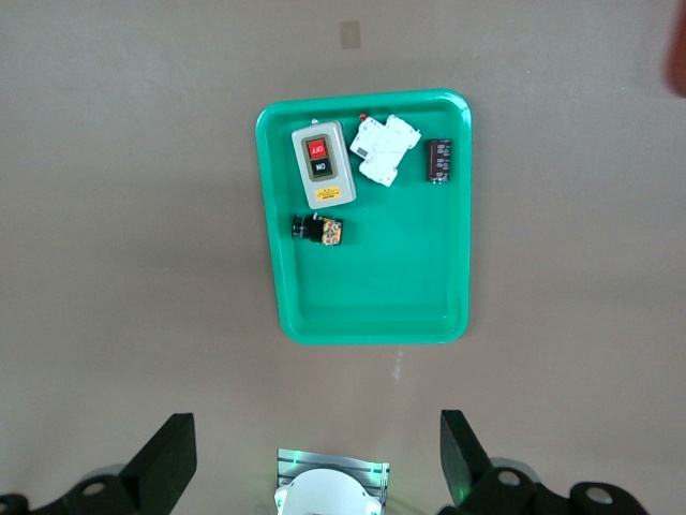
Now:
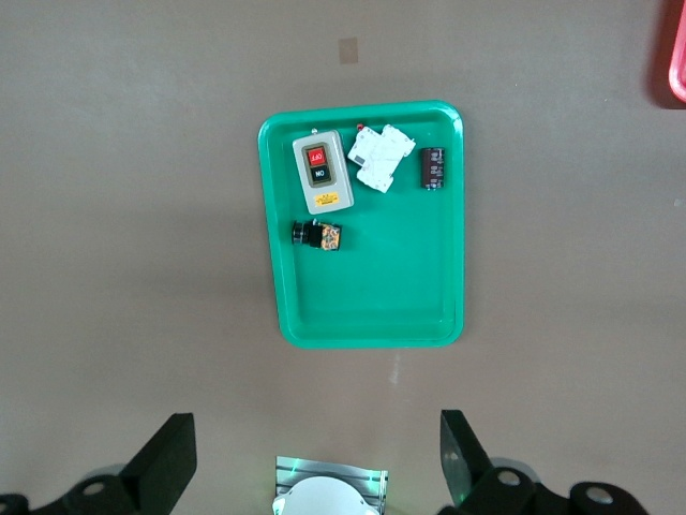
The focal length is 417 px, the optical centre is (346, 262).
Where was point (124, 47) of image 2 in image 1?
[112, 30]
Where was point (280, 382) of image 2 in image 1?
[280, 377]
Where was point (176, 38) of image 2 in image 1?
[167, 20]
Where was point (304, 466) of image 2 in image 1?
[306, 458]
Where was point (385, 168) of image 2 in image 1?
[389, 161]
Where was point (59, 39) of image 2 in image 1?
[41, 20]
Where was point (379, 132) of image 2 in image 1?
[383, 123]
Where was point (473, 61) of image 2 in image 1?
[483, 47]
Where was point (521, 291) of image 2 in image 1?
[527, 287]
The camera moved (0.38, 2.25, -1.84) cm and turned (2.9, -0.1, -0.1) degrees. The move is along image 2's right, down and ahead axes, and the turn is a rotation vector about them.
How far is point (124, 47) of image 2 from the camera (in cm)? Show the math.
Match in image 1: (112, 30)
Lens distortion: small
With the camera's turn undone = (112, 30) rotated by (-2.9, 0.1, 0.1) degrees = (119, 57)
Shift in y = 57 - 47 = 10 px
Pixels from centre = 57 - 262 = -205 px
Depth = (focal length · move down - pixels from centre · move ahead) / shift = (417 · 2.25 - (-205) · (-1.84)) / 10 = (938.25 - 377.2) / 10 = 561.05 / 10 = 56.1 cm
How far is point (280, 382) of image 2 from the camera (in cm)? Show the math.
Match in image 1: (280, 377)
Lens distortion: small
With the camera's turn undone = (280, 377) rotated by (-2.9, 0.1, 0.1) degrees = (280, 400)
Shift in y = 400 - 382 = 18 px
Pixels from centre = 400 - 262 = 138 px
Depth = (focal length · move down - pixels from centre · move ahead) / shift = (417 · 2.25 - 138 · (-1.84)) / 18 = (938.25 - (-253.92)) / 18 = 1192.17 / 18 = 66.2 cm
